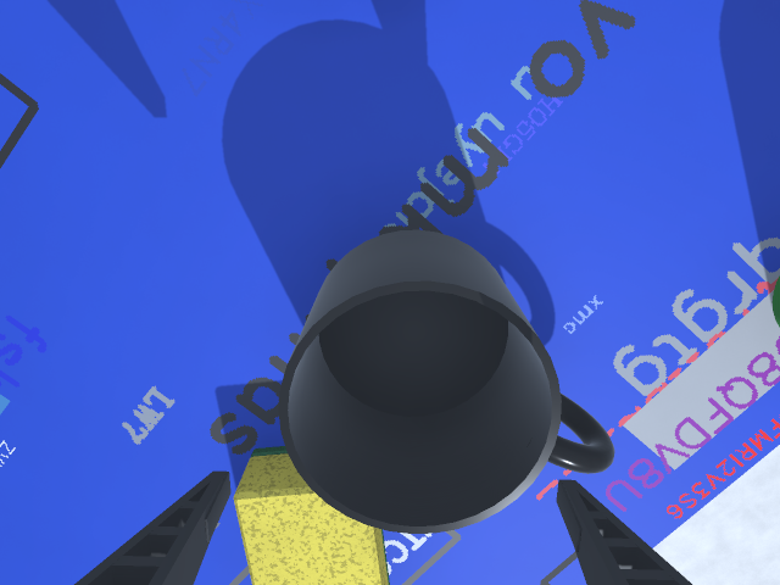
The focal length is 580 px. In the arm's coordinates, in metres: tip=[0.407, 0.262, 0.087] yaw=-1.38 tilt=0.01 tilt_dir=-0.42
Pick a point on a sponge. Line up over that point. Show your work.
Sponge: at (301, 530)
Going straight down, the gripper lands at: (394, 351)
Gap right in the picture ≈ -0.039 m
Gap up in the picture ≈ -0.069 m
Picture right, in the arm's axes = (cos(yaw), sin(yaw)) = (cos(-1.38), sin(-1.38)) = (0.190, -0.982)
Picture up, in the arm's axes = (-sin(yaw), cos(yaw)) = (0.982, 0.190)
Move = gap right · picture right + gap up · picture up = -0.039 · (0.190, -0.982) + (-0.069) · (0.982, 0.190) = (-0.075, 0.025) m
New position = tip + move = (0.407, 0.262) + (-0.075, 0.025) = (0.332, 0.287) m
Distance to move = √((-0.075)² + 0.025²) = 0.079 m
Lined up already (within 0.02 m)? 0.079 ≥ 0.02, so no
